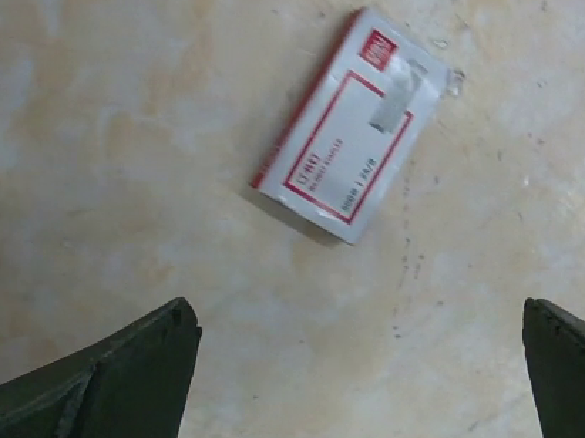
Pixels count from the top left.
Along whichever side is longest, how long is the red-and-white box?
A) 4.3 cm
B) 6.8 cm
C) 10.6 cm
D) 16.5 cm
B
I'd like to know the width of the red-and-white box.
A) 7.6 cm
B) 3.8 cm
B
